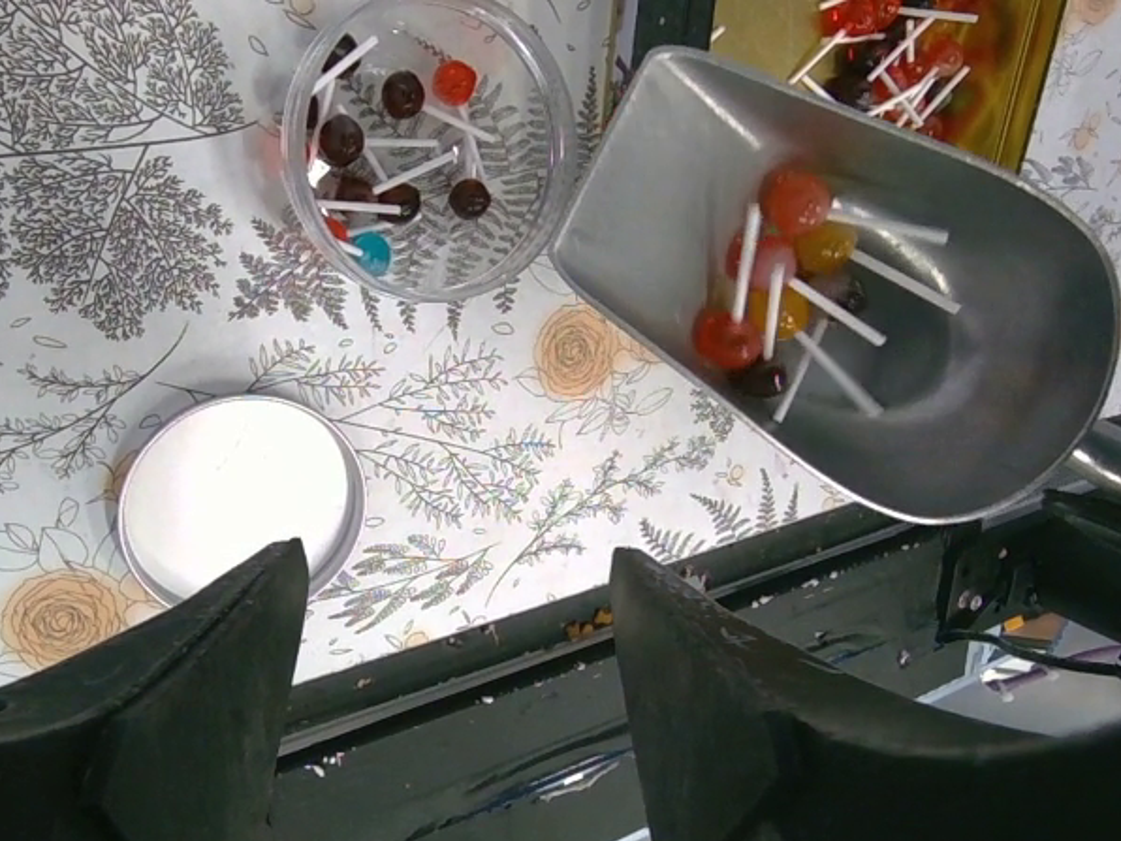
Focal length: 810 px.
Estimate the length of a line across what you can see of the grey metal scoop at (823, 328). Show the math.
Real size: about 7.6 cm
Endpoints: (769, 438), (919, 138)
Size in pixels = sqrt((919 - 769)^2 + (438 - 138)^2) = 335 px
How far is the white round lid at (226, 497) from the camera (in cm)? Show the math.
Real size: about 8.4 cm
Endpoints: (121, 507), (360, 485)
Size in pixels = sqrt((360 - 121)^2 + (507 - 485)^2) = 240 px
Depth = focal length * real size / size in pixels = 810 * 8.4 / 240 = 28.4 cm
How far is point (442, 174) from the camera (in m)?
0.285
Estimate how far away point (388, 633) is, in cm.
33.5
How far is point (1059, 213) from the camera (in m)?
0.183
